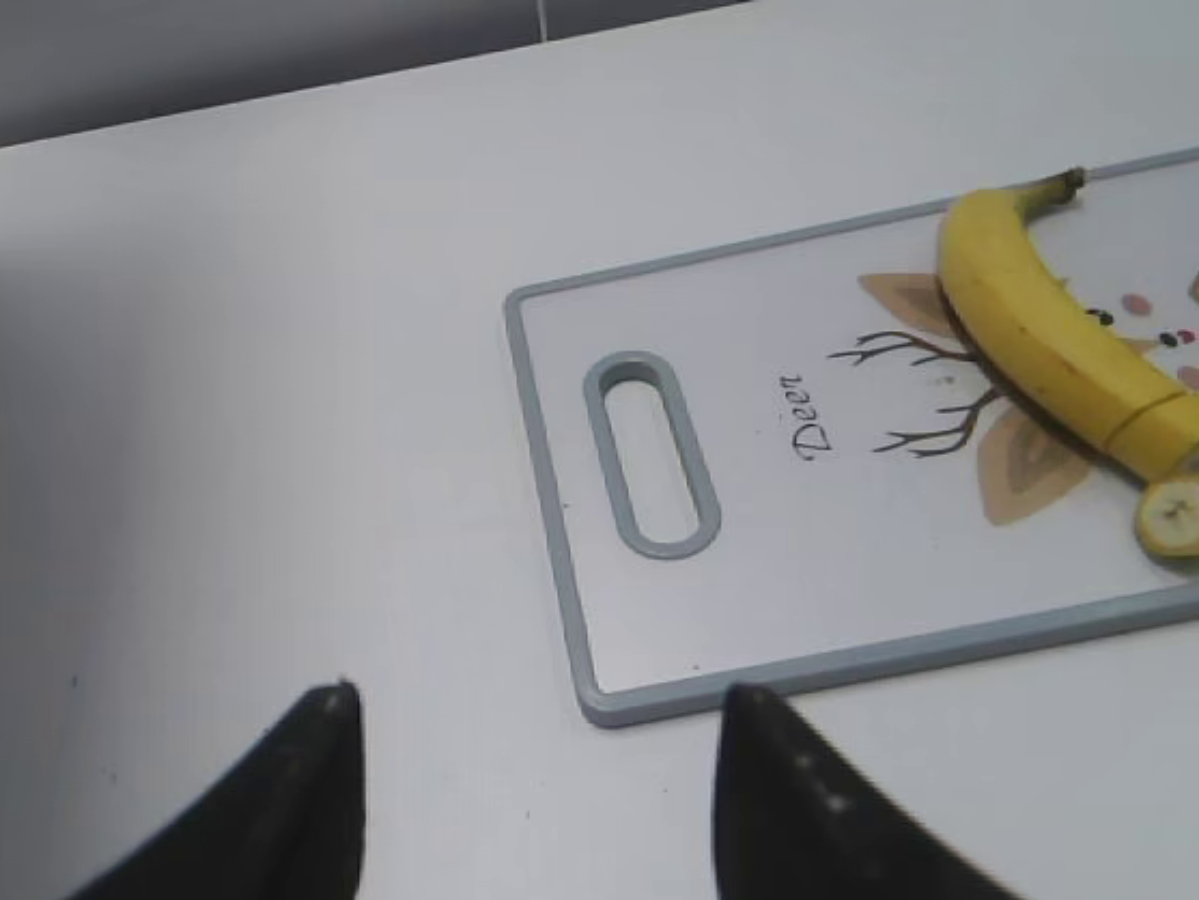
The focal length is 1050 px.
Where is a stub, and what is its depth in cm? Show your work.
Position in the image: (1172, 519)
Endpoints: (1167, 481), (1167, 560)
Size in pixels = 560 - 481 = 79 px
True size ≈ 2.7 cm
Depth = focal length × true size / size in pixels = 1050 × 2.7 / 79 = 35.9 cm
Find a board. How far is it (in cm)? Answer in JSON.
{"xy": [773, 582], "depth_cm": 37.7}
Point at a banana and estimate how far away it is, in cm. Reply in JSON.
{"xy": [1049, 324], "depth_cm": 39.1}
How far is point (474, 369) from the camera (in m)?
0.465
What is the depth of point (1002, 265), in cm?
41.2
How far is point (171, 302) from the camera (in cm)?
51.5
